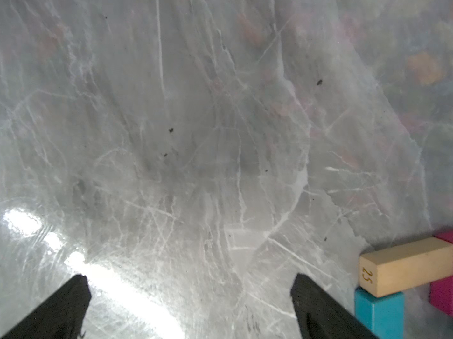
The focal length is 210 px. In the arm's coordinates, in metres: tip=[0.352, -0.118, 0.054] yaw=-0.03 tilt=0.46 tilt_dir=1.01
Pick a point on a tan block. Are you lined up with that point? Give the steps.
Tan block: at (402, 267)
Going straight down, the gripper lands at: (180, 243)
Offset right in the image ≈ 0.163 m
Offset up in the image ≈ -0.026 m
Image right, in the arm's axes = (cos(yaw), sin(yaw)) = (cos(-0.03), sin(-0.03)) = (1.000, -0.030)
Image up, in the arm's axes = (-sin(yaw), cos(yaw)) = (0.030, 1.000)
Move = offset right * image right + offset up * image up = 0.163 * (1.000, -0.030) + (-0.026) * (0.030, 1.000) = (0.162, -0.031) m
Goal = tip + move = (0.352, -0.118) + (0.162, -0.031) = (0.514, -0.149) m
Distance to move = sqrt(0.162^2 + (-0.031)^2) = 0.165 m
Lined up (within 0.02 m)? 0.165 >= 0.02, so no
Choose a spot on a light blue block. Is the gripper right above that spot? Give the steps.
Light blue block: at (379, 313)
Going straight down, the gripper lands at: (180, 243)
Offset right in the image ≈ 0.146 m
Offset up in the image ≈ -0.059 m
Image right, in the arm's axes = (cos(yaw), sin(yaw)) = (cos(-0.03), sin(-0.03)) = (1.000, -0.030)
Image up, in the arm's axes = (-sin(yaw), cos(yaw)) = (0.030, 1.000)
Move = offset right * image right + offset up * image up = 0.146 * (1.000, -0.030) + (-0.059) * (0.030, 1.000) = (0.144, -0.063) m
Goal = tip + move = (0.352, -0.118) + (0.144, -0.063) = (0.496, -0.181) m
Distance to move = sqrt(0.144^2 + (-0.063)^2) = 0.157 m
Lined up (within 0.02 m)? 0.157 >= 0.02, so no
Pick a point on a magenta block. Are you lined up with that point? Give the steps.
Magenta block: at (444, 296)
Going straight down, the gripper lands at: (180, 243)
Offset right in the image ≈ 0.218 m
Offset up in the image ≈ -0.058 m
Image right, in the arm's axes = (cos(yaw), sin(yaw)) = (cos(-0.03), sin(-0.03)) = (1.000, -0.030)
Image up, in the arm's axes = (-sin(yaw), cos(yaw)) = (0.030, 1.000)
Move = offset right * image right + offset up * image up = 0.218 * (1.000, -0.030) + (-0.058) * (0.030, 1.000) = (0.216, -0.065) m
Goal = tip + move = (0.352, -0.118) + (0.216, -0.065) = (0.568, -0.183) m
Distance to move = sqrt(0.216^2 + (-0.065)^2) = 0.226 m
Lined up (within 0.02 m)? 0.226 >= 0.02, so no
